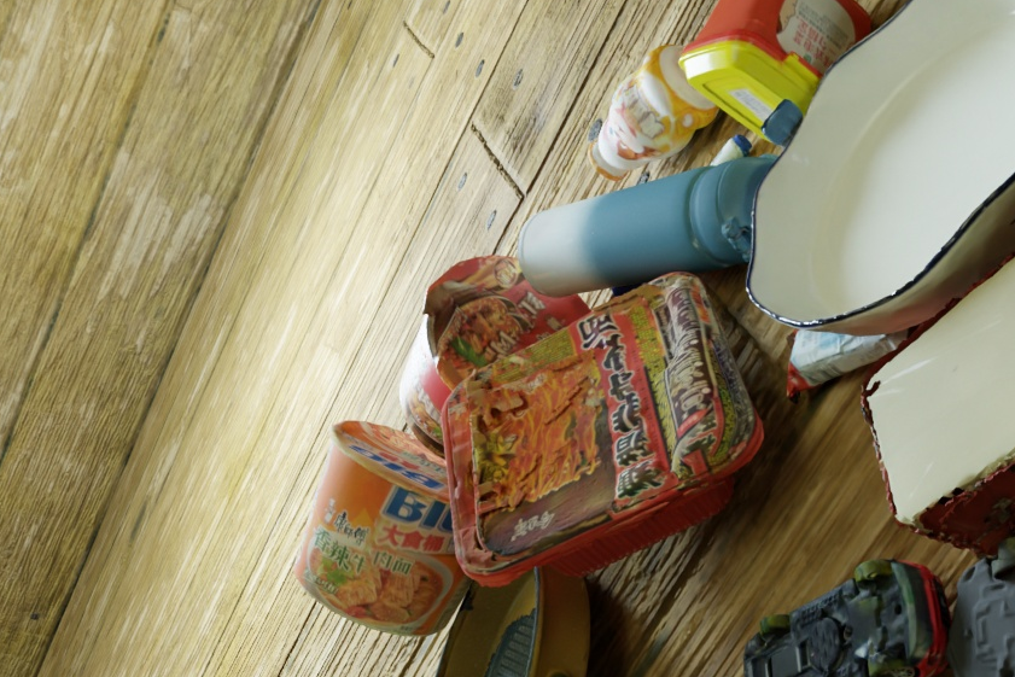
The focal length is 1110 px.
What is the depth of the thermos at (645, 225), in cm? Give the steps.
Opposite edges: (517, 261), (754, 205)
Physical size across the line of sight ~ 15.6 cm
Size in the image = sqrt((754 - 517)**2 + (261 - 205)**2) = 244 px
Distance from the camera = focal length * physical size / size in the image = 1110 * 15.6 / 244 = 71.0 cm
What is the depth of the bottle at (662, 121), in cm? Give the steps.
Opposite edges: (595, 166), (687, 80)
Physical size across the line of sight ~ 9.0 cm
Size in the image = sqrt((687 - 595)**2 + (166 - 80)**2) = 126 px
Distance from the camera = focal length * physical size / size in the image = 1110 * 9.0 / 126 = 79.3 cm
